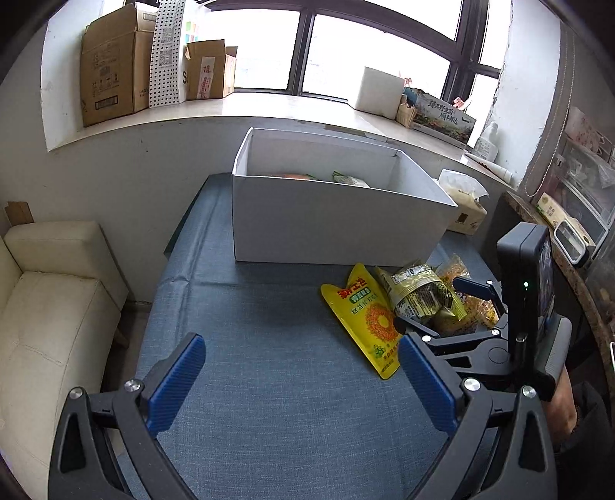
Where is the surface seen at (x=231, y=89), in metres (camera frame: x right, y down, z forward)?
(-0.270, -0.662, 0.669)

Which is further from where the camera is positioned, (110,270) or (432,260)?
(110,270)

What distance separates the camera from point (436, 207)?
26.0 cm

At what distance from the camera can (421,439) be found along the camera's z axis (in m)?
0.17

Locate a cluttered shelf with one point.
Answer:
(576, 215)

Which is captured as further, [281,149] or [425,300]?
[281,149]

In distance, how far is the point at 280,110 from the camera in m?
0.46

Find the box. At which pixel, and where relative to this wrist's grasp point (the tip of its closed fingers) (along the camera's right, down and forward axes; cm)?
(338, 219), offset (4.0, -8.8, 13.3)

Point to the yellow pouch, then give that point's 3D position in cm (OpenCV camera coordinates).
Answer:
(365, 319), at (6.6, 5.7, 24.4)

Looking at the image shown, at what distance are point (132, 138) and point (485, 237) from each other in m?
1.10

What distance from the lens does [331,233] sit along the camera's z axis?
27.8 cm

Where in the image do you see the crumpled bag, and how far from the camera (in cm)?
(419, 296), 23.7 cm

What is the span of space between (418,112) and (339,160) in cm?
52.8

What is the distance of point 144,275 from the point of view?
674 mm

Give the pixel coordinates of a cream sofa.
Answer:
[50,300]

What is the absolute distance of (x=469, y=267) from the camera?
0.38m

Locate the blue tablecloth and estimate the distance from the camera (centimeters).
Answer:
(249,327), 23.8 centimeters

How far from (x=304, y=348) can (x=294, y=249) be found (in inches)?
4.78

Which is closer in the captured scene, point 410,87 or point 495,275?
point 410,87

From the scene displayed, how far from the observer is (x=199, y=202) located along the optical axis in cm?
38.1

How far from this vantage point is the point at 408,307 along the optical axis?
24.0 cm

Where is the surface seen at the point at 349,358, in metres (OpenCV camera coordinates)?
(0.048, 0.096, 0.230)

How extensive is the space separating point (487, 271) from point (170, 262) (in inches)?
22.28
